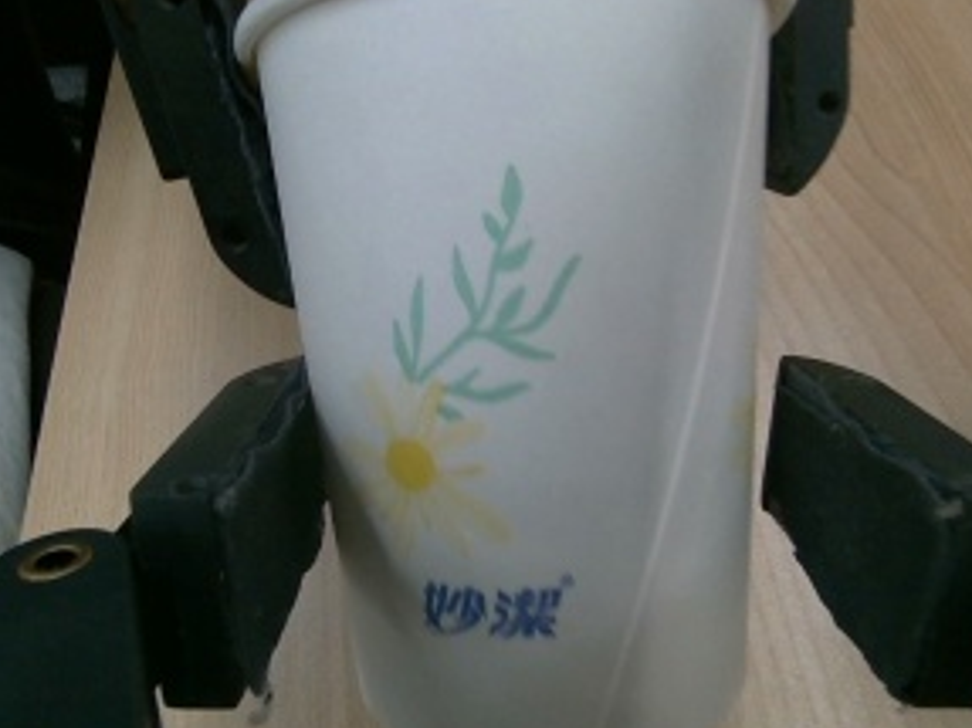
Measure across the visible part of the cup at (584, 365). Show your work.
True span ≈ 4.7 cm
Edge pixels: (309, 365), (753, 365)
Span in pixels = 753 − 309 = 444 px
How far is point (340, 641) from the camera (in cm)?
16.8
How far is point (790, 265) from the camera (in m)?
0.197
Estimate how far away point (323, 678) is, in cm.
16.4
